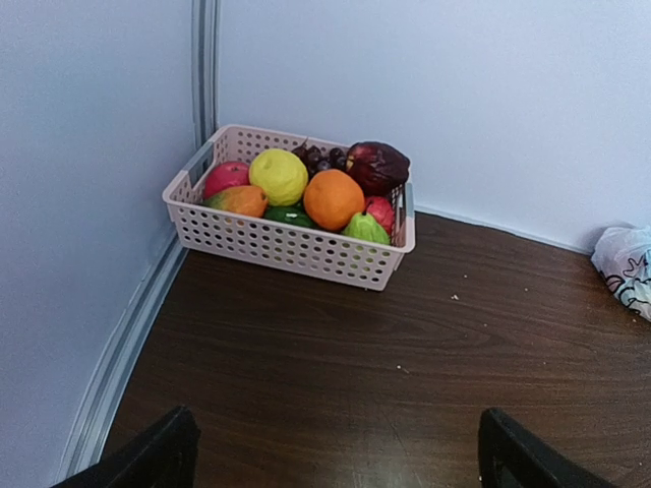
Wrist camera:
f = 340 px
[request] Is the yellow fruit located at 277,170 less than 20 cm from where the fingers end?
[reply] no
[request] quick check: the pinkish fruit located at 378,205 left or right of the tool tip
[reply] right
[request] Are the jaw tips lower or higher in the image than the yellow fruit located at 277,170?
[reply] lower
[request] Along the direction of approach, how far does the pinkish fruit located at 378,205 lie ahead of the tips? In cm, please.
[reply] 36.5 cm
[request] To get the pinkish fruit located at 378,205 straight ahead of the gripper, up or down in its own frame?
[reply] down
